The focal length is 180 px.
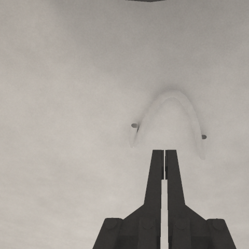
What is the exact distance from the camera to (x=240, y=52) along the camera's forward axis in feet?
0.292

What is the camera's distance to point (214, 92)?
0.108 meters

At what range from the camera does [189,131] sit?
13.4 cm

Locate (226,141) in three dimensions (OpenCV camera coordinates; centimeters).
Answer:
(8.5, 1.5, 13.2)

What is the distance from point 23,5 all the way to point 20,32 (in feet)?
0.050

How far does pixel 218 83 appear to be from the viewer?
10.3cm

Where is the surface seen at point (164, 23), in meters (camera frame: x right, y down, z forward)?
(0.021, -0.054, 0.090)

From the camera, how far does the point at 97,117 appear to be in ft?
0.468

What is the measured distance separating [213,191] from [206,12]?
0.176 metres

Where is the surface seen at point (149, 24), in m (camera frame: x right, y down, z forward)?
(0.014, -0.053, 0.093)

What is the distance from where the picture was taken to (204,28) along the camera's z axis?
0.284ft

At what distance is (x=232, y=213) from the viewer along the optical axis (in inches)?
8.09

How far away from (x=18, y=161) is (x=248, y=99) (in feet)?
0.713

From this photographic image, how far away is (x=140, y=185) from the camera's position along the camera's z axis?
196 millimetres

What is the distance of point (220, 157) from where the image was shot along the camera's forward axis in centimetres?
14.5
